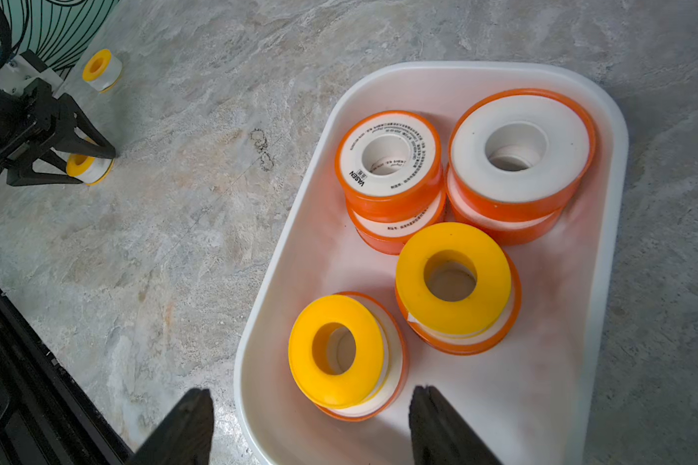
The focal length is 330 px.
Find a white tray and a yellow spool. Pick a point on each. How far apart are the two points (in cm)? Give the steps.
White tray: pixel (520, 388), depth ≈ 18.9 cm
Yellow spool: pixel (444, 244), depth ≈ 18.9 cm
Offset across the image ≈ 8.8 cm
Depth offset = 18.9 - 18.9 = 0.0 cm
Straight-line distance = sqrt(offset across the image^2 + depth offset^2) = sqrt(8.8^2 + 0.0^2) = 8.8 cm
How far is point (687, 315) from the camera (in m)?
0.18
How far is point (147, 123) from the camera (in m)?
0.44
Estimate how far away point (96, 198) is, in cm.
42.2
